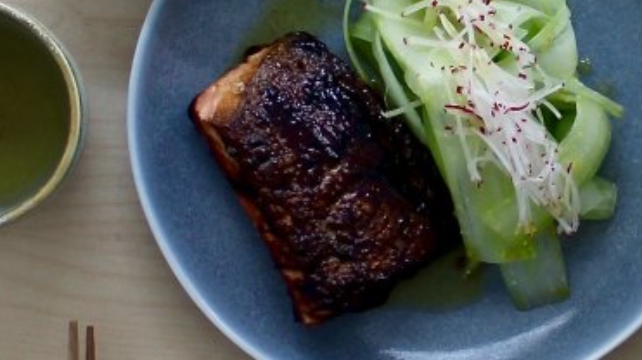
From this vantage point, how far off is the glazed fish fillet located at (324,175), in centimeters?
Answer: ~80.3 centimeters.
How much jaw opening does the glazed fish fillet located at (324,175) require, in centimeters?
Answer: ~7.2 centimeters.
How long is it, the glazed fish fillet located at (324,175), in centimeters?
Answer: ~11.0 centimeters.
